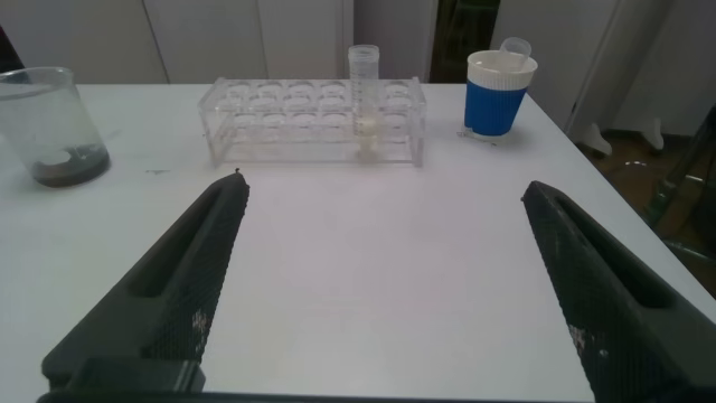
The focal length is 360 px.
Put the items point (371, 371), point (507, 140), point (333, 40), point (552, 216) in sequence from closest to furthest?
point (552, 216)
point (371, 371)
point (507, 140)
point (333, 40)

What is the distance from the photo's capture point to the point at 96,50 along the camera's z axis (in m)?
1.23

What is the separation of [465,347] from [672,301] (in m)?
0.18

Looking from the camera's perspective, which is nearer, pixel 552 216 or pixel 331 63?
pixel 552 216

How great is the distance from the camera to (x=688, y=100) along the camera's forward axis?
1.68m

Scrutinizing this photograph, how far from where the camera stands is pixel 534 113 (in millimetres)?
515

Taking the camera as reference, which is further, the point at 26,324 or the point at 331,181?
the point at 331,181

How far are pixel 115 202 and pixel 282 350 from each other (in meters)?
0.25

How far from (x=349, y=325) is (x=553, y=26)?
1545mm

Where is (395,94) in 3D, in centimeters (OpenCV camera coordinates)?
(4.5, -12.5, 40.9)

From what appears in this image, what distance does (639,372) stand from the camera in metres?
0.07

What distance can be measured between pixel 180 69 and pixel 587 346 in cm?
158.1

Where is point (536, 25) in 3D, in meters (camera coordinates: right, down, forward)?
(0.693, -0.691, 1.378)

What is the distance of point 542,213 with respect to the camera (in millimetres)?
110

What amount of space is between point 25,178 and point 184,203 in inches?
7.84

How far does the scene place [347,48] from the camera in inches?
41.94

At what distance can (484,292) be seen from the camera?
10.95 inches

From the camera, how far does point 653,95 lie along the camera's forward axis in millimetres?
1705

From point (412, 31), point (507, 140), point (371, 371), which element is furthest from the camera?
point (412, 31)

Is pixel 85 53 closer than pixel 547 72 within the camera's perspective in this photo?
Yes

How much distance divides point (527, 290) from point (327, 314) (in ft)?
0.51

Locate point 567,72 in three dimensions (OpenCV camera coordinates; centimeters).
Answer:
(85.5, -53.8, 145.1)

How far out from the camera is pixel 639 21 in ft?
4.58
